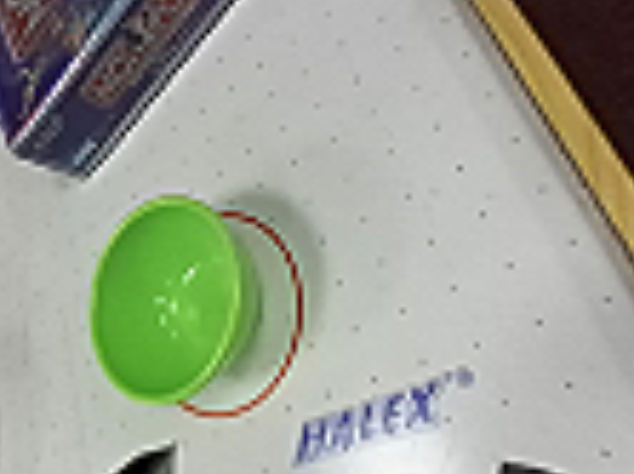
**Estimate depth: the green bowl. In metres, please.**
0.313

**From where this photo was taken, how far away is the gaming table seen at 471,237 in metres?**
0.243

